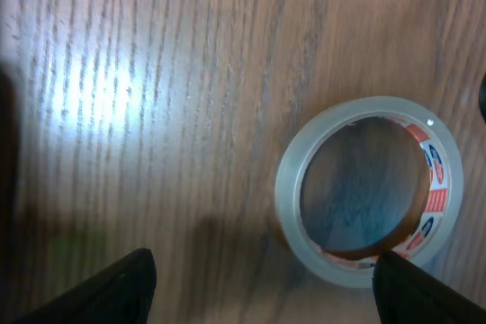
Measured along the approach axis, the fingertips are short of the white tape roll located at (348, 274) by 1.4 in.
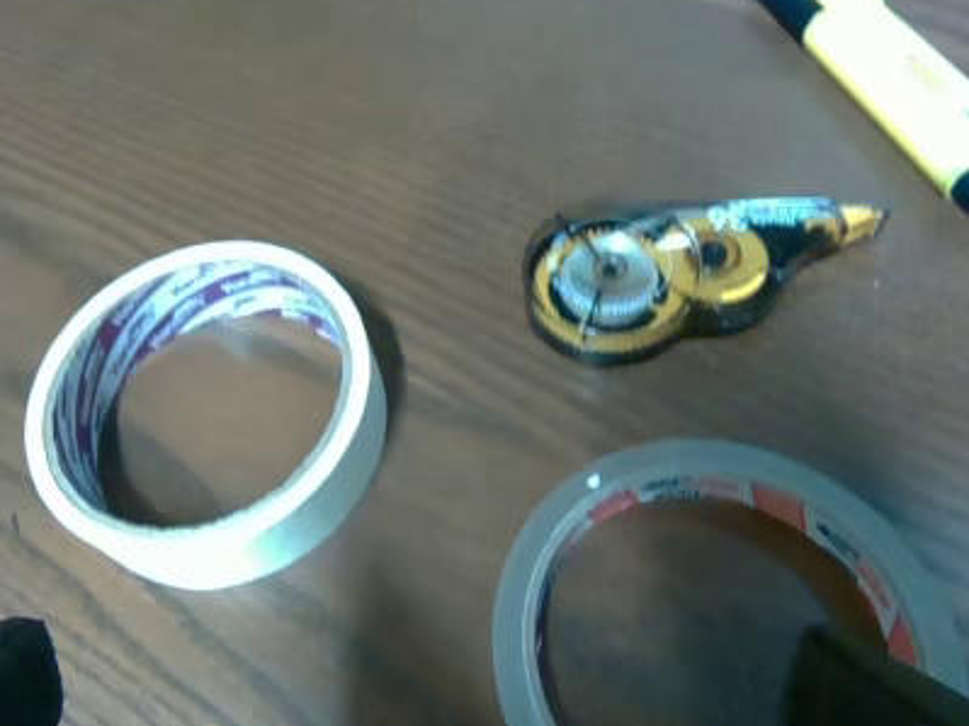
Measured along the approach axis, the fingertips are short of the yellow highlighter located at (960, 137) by 6.1 in.
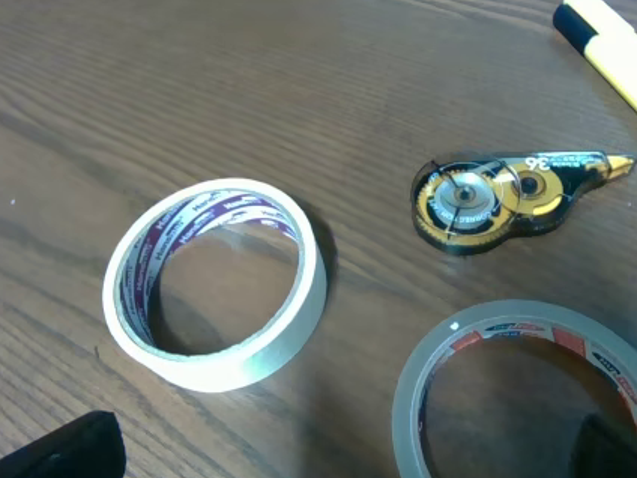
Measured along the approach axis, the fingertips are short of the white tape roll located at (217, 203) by 5.7 in.
